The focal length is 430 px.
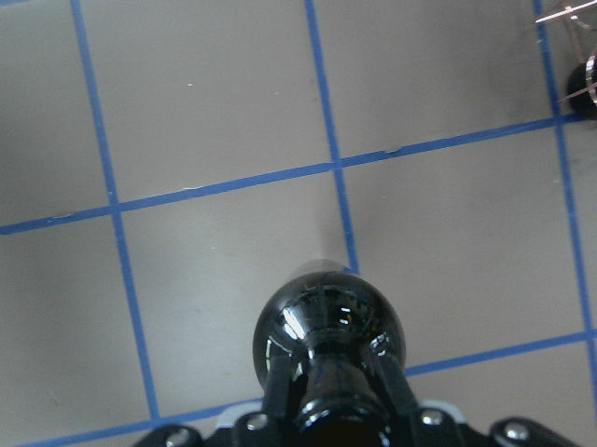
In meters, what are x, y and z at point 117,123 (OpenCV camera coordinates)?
(-0.199, -0.104, 0.460)

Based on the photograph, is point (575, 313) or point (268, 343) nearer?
point (268, 343)

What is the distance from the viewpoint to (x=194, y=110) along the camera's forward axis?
461 mm

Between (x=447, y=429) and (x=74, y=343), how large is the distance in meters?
0.464

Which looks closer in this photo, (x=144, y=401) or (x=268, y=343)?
(x=268, y=343)

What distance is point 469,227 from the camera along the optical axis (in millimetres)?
472

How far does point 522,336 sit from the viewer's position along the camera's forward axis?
18.80 inches

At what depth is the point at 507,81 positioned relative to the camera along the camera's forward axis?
46.8cm

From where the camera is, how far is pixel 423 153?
0.468 m

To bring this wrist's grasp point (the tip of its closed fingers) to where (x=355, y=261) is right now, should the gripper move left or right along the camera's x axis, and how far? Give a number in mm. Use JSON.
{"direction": "right", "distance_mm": 46}

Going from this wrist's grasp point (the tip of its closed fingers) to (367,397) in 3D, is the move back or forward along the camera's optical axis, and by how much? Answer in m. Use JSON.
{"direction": "back", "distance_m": 0.037}

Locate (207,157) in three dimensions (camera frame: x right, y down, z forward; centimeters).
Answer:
(-10.3, -6.8, 46.3)

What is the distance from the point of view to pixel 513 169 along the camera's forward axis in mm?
471

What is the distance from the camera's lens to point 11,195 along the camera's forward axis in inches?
18.07

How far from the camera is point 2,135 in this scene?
45.7cm

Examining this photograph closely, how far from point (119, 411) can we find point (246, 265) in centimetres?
21.1

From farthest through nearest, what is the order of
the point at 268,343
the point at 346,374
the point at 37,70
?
the point at 37,70, the point at 268,343, the point at 346,374

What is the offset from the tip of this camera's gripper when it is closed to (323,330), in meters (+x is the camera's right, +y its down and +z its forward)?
(-0.003, -0.013, 0.024)

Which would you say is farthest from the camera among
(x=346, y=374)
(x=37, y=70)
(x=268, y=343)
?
(x=37, y=70)

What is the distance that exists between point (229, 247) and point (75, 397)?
0.236 m

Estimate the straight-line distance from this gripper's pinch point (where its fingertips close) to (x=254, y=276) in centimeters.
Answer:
31.5

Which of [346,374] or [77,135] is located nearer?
[346,374]

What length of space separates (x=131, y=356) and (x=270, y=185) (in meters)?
0.240

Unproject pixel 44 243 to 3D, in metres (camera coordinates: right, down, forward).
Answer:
(-0.279, 0.025, 0.461)

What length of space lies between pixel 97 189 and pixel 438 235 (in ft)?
1.220

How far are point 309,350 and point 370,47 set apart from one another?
1.268ft

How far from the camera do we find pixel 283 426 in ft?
0.364
